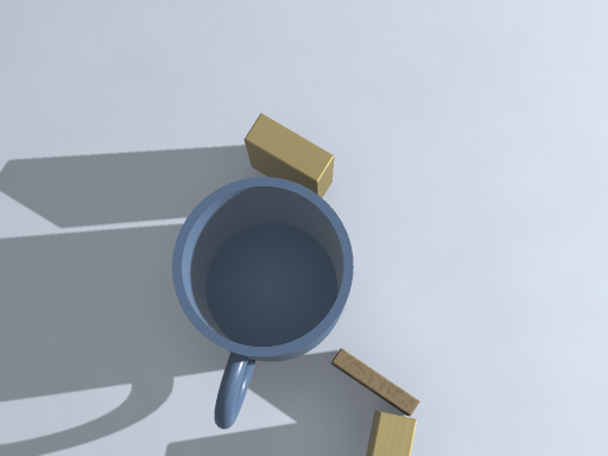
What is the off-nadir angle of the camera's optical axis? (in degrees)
10°.
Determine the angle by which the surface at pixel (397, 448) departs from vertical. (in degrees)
90°.
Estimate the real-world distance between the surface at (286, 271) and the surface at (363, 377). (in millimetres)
81 mm.
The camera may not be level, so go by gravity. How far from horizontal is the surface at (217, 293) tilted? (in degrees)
0°.
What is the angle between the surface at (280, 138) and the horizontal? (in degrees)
0°.
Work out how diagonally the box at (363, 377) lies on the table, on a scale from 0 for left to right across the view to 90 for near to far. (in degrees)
34°.
